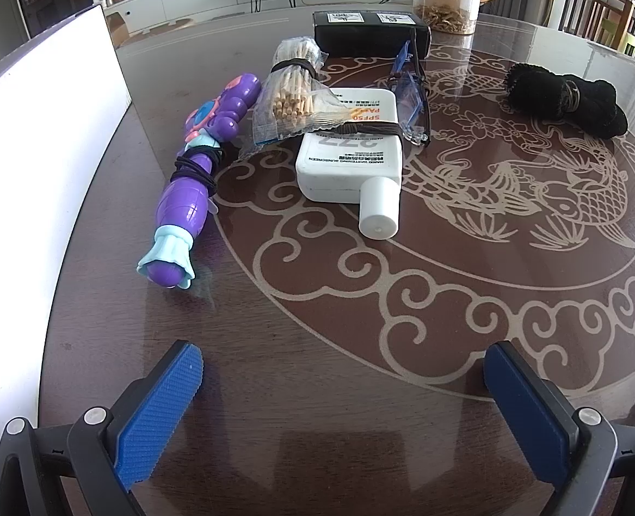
From the lens, pixel 420,358 is about 0.116 metres away.
The image puts pixel 499,413 at a depth of 0.100 metres.
The range offset of pixel 482,231 beyond pixel 529,495 is 0.066 metres.
